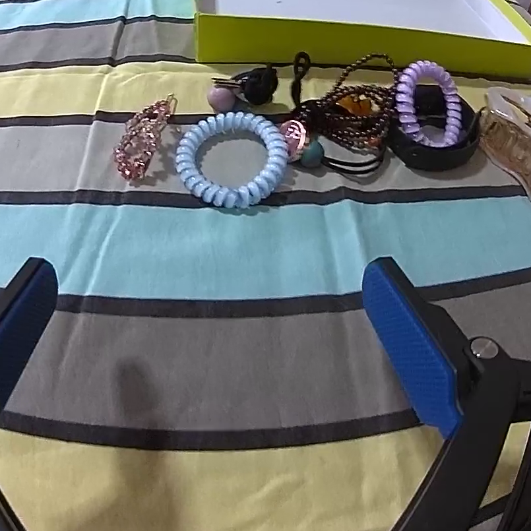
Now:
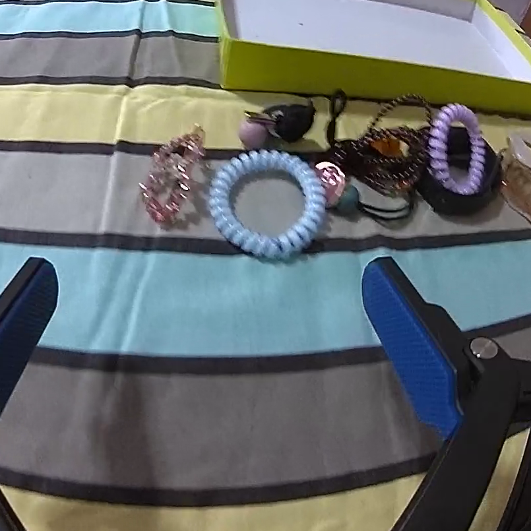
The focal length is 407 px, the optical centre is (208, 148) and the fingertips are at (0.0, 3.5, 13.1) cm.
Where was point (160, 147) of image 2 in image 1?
[134, 115]
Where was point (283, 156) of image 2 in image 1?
[248, 117]
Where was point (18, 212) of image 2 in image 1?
[5, 176]
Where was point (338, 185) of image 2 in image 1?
[299, 139]
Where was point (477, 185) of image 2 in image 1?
[454, 140]
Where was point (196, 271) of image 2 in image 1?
[160, 221]
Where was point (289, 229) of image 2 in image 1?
[250, 181]
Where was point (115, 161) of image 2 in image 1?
[93, 129]
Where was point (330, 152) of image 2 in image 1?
[295, 112]
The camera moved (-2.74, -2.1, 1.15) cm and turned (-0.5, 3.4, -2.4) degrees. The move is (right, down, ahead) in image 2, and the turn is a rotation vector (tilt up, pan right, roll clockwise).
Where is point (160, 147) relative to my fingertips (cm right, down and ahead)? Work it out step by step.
Same point in image 1: (134, 115)
Lens distortion: small
Without the rotation = (134, 115) rotated by (0.5, -3.4, 2.4) degrees = (110, 107)
Shift in x = 110 - 160 = -50 px
Pixels from centre = 110 - 208 = -98 px
Depth = (focal length · move right - pixels from centre · move ahead) / shift = (407 · (-2.74) - (-98) · 1.15) / (-50) = (-1115.18 - (-112.7)) / (-50) = -1002.48 / (-50) = 20.0 cm
Right of the camera = (x - centre x) · depth / focal length = (160 - 208) · 20.0 / 407 = -2.4 cm
Down from the camera = (y - centre y) · depth / focal length = (147 - 148) · 20.0 / 407 = 0.0 cm
From the fingertips = (right, down, depth) - fingertips = (-2.4, 0.0, 20.0) - (0.0, 3.5, 13.1) = (-2.4, -3.5, 6.9) cm
Would closing now pinch that exact spot? no
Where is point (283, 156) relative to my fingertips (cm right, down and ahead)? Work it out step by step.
Same point in image 1: (248, 117)
Lens distortion: small
Without the rotation = (248, 117) rotated by (0.5, -3.4, 2.4) degrees = (225, 115)
Shift in x = 225 - 283 = -58 px
Pixels from centre = 225 - 208 = 17 px
Depth = (focal length · move right - pixels from centre · move ahead) / shift = (407 · (-2.74) - 17 · 1.15) / (-58) = (-1115.18 - 19.55) / (-58) = -1134.73 / (-58) = 19.6 cm
Right of the camera = (x - centre x) · depth / focal length = (283 - 208) · 19.6 / 407 = 3.6 cm
Down from the camera = (y - centre y) · depth / focal length = (156 - 148) · 19.6 / 407 = 0.4 cm
From the fingertips = (right, down, depth) - fingertips = (3.6, 0.4, 19.6) - (0.0, 3.5, 13.1) = (3.6, -3.1, 6.5) cm
Would closing now pinch that exact spot? no
